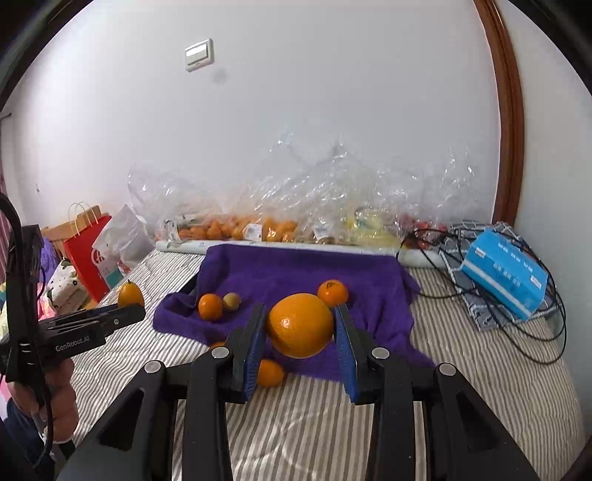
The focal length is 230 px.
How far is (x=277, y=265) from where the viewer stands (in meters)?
0.41

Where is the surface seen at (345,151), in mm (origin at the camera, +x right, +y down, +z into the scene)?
(101, -227, 476)

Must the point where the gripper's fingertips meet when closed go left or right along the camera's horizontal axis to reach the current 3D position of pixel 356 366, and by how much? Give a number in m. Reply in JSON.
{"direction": "right", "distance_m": 0.018}

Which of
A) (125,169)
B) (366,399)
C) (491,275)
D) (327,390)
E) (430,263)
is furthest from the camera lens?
(125,169)

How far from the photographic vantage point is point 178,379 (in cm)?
6.3

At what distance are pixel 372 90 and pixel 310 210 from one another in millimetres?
316

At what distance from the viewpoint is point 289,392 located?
217mm

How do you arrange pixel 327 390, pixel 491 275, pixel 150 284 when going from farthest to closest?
pixel 150 284, pixel 491 275, pixel 327 390

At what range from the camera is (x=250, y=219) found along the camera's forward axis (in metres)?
0.54

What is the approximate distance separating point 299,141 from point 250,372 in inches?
20.02

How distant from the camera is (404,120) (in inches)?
16.19

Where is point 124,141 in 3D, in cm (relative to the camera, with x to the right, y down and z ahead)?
(-61.0, -38.3, 54.3)

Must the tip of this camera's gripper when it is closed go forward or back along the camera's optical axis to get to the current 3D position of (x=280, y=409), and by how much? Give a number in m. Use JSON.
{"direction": "forward", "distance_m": 0.068}

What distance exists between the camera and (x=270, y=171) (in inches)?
18.51

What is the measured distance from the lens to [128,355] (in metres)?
0.25

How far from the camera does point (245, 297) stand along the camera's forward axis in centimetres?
35.6

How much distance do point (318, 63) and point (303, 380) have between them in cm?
58.8

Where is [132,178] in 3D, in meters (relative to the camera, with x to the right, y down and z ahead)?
(-0.335, -0.147, 0.347)

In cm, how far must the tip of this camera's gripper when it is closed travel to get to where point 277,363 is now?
14.0

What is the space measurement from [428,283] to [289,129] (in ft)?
1.43

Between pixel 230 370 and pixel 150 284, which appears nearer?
pixel 230 370

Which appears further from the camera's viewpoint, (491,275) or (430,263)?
(430,263)

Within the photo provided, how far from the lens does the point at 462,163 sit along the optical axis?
14.63 inches

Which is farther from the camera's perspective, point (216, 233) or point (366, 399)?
point (216, 233)

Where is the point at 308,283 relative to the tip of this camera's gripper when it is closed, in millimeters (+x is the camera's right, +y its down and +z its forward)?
(11, 16, 243)

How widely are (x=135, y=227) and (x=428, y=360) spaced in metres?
0.77

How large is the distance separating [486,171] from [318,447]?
2.166ft
